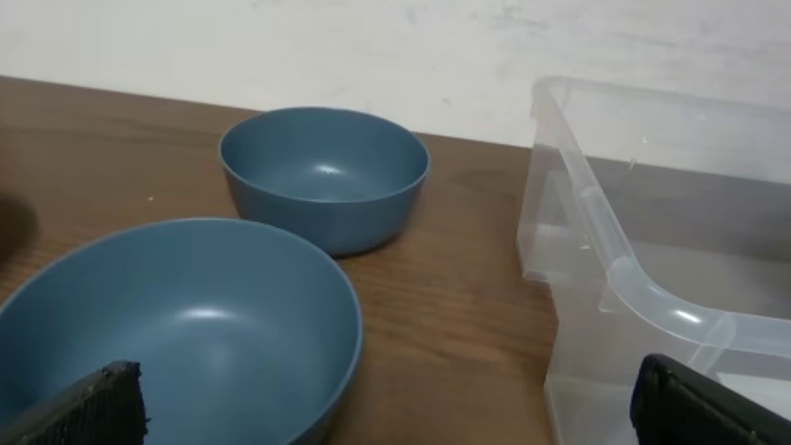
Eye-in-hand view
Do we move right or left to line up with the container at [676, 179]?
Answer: That's right.
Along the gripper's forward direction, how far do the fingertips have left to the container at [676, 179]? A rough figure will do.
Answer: That'd be 312 mm.
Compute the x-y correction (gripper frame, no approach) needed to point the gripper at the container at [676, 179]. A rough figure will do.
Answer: It's 242 mm to the right and 93 mm down.
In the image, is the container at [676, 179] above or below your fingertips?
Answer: In the image, the container at [676, 179] is above the fingertips.
